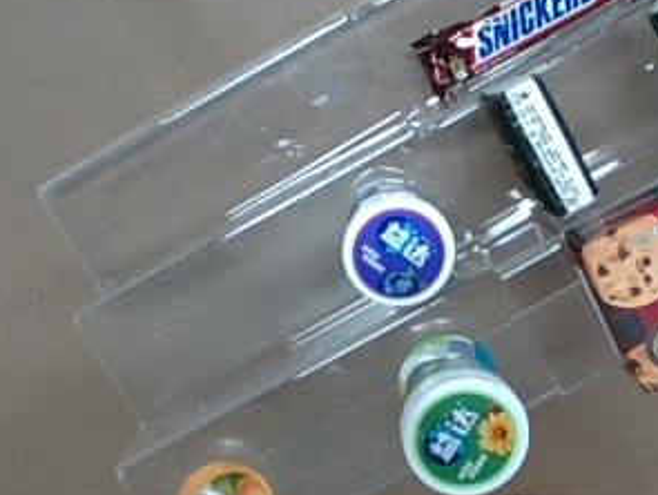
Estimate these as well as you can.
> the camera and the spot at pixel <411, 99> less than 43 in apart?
yes
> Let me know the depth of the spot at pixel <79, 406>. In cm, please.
61.3 cm
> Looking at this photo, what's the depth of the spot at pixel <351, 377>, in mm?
565 mm
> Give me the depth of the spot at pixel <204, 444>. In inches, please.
21.9 in
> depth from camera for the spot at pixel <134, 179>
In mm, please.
578 mm
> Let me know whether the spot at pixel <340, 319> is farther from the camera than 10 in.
yes
